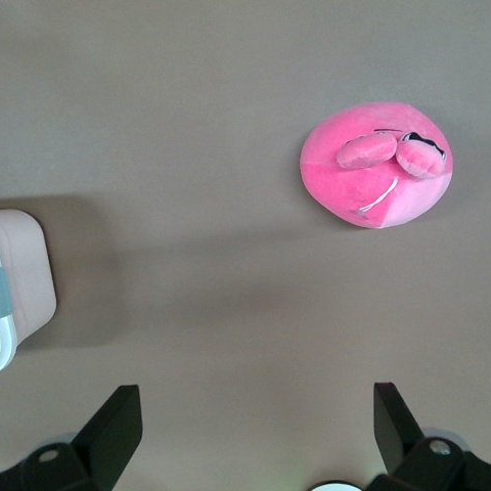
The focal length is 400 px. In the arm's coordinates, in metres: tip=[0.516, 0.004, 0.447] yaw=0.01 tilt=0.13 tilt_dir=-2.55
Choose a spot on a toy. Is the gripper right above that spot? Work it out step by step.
Toy: pixel (375, 163)
Going straight down, the gripper lands at: (305, 231)
Error right in the image ≈ 0.081 m
Error up in the image ≈ 0.097 m
Image right, in the arm's axes = (cos(yaw), sin(yaw)) = (cos(0.01), sin(0.01)) = (1.000, 0.010)
Image up, in the arm's axes = (-sin(yaw), cos(yaw)) = (-0.010, 1.000)
Move = error right × image right + error up × image up = 0.081 × (1.000, 0.010) + 0.097 × (-0.010, 1.000) = (0.080, 0.098) m
Goal = tip + move = (0.516, 0.004) + (0.080, 0.098) = (0.596, 0.102) m
Distance to move = √(0.080² + 0.098²) = 0.127 m
Lined up (within 0.02 m)? 0.127 ≥ 0.02, so no
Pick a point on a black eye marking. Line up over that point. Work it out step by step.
Black eye marking: pixel (411, 135)
Going straight down, the gripper lands at: (305, 231)
Error right in the image ≈ 0.120 m
Error up in the image ≈ 0.126 m
Image right, in the arm's axes = (cos(yaw), sin(yaw)) = (cos(0.01), sin(0.01)) = (1.000, 0.010)
Image up, in the arm's axes = (-sin(yaw), cos(yaw)) = (-0.010, 1.000)
Move = error right × image right + error up × image up = 0.120 × (1.000, 0.010) + 0.126 × (-0.010, 1.000) = (0.119, 0.127) m
Goal = tip + move = (0.516, 0.004) + (0.119, 0.127) = (0.635, 0.131) m
Distance to move = √(0.119² + 0.127²) = 0.174 m
Lined up before the move (within 0.02 m)? 0.174 ≥ 0.02, so no
